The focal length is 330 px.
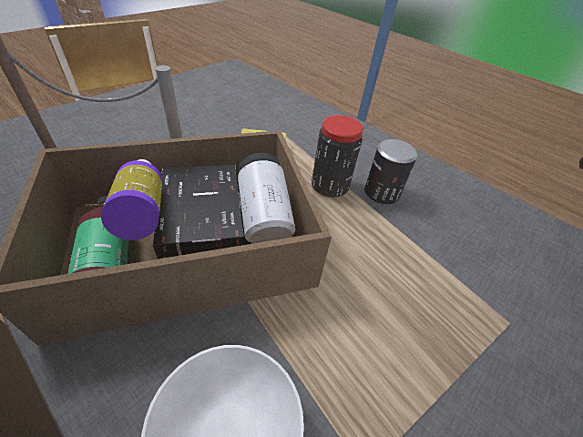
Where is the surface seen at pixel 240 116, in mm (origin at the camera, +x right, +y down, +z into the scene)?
(-134, -265, 852)

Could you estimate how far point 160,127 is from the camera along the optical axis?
78.8cm

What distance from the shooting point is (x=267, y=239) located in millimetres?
459

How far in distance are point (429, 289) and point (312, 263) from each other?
0.681ft

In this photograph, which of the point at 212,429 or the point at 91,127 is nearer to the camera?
the point at 212,429

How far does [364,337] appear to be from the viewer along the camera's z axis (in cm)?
45.6

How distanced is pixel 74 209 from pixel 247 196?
33.7 centimetres

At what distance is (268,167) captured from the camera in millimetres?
473

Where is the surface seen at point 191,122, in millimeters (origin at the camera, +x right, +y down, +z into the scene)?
(-249, -240, 814)

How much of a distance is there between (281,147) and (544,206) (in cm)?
231.7

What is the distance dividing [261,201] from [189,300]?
0.539 feet

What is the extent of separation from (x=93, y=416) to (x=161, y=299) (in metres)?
0.14

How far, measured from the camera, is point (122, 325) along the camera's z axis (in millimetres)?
434

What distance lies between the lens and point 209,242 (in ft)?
1.46

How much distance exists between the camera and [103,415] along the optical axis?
0.37 meters

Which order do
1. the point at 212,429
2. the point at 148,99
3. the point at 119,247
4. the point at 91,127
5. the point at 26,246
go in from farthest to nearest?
the point at 148,99 → the point at 91,127 → the point at 119,247 → the point at 26,246 → the point at 212,429

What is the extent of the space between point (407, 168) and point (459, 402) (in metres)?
0.37

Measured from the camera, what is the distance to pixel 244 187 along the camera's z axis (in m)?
0.47

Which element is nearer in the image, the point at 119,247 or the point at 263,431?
the point at 263,431

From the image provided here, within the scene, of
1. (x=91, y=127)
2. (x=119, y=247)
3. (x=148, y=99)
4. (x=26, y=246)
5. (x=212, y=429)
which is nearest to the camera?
(x=212, y=429)

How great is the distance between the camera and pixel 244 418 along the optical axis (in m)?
0.38

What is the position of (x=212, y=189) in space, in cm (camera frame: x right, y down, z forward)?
(-12.4, -4.5, 51.2)
